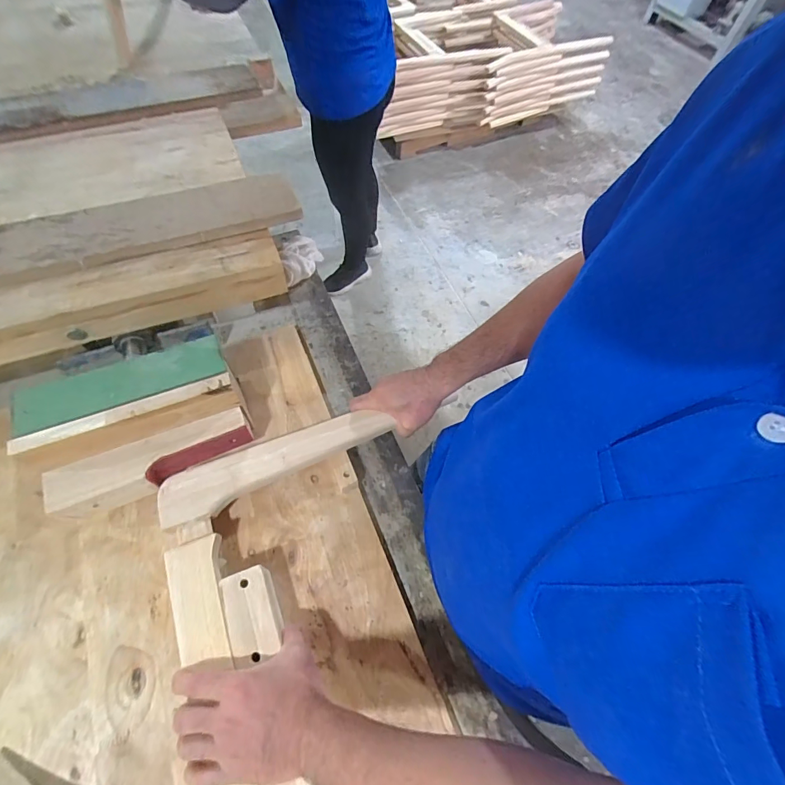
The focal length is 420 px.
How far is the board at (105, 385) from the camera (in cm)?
53.5
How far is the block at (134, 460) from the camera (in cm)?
55.1
